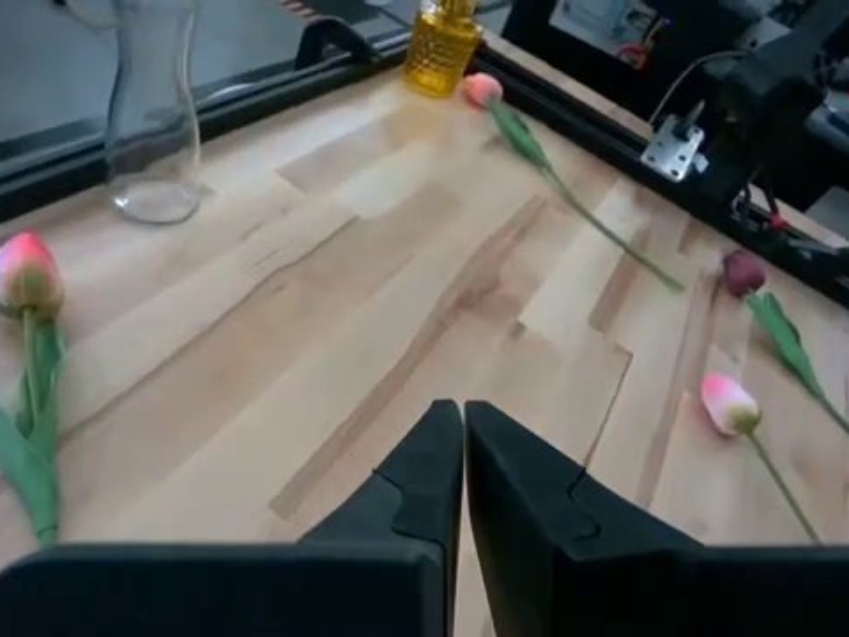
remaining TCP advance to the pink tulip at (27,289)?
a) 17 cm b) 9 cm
a
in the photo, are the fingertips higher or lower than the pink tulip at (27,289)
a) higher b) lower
b
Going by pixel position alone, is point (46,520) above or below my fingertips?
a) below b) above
a
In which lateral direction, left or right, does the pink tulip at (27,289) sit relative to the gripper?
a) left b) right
a
